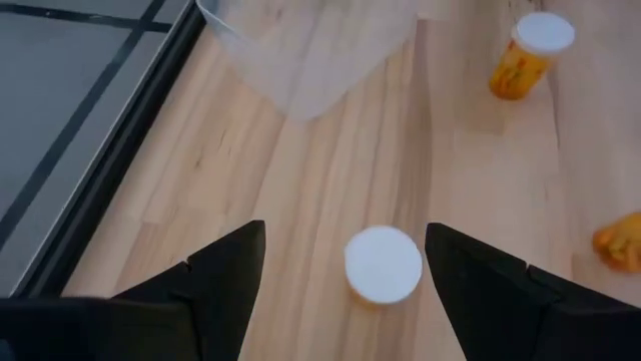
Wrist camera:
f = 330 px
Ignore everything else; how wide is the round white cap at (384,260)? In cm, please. 4.4 cm
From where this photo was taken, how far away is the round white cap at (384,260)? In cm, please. 18.8 cm
